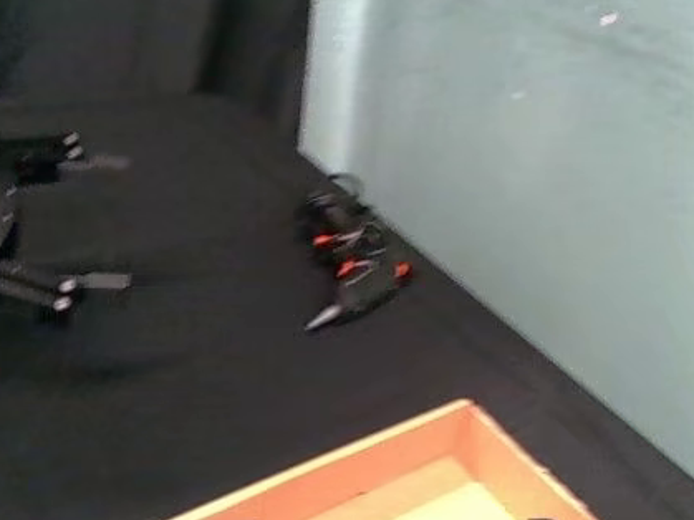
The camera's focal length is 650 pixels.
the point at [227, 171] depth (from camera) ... 63 cm
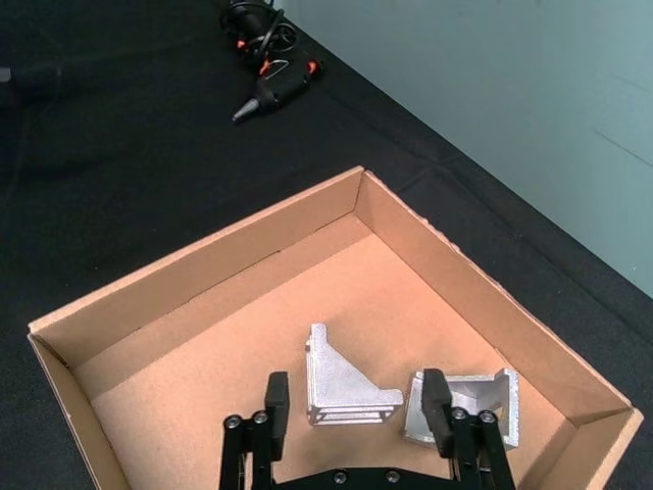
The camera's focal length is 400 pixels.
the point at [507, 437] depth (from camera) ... 17 cm
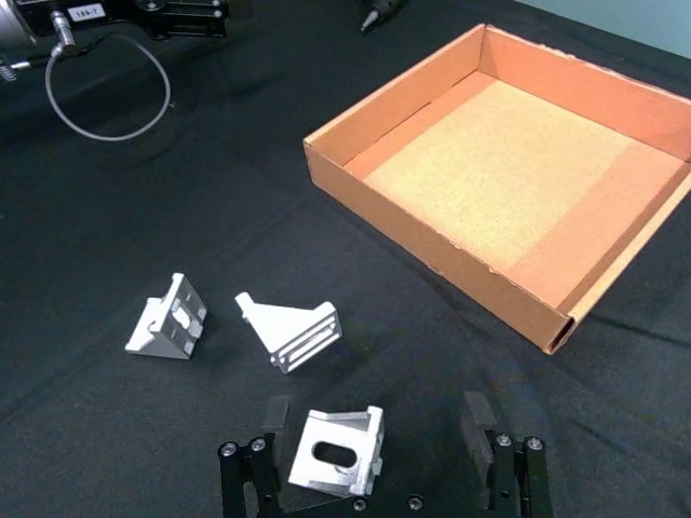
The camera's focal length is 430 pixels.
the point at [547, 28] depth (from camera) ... 42 cm
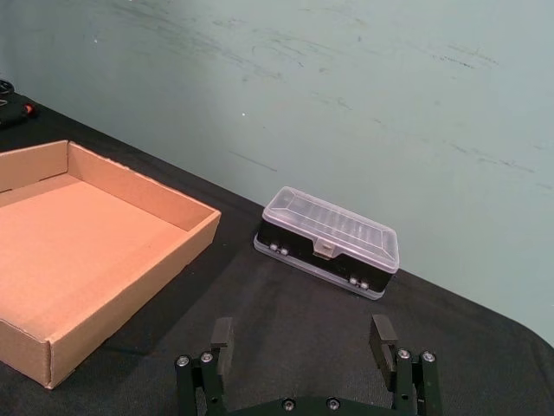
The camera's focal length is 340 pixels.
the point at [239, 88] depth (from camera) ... 71 cm
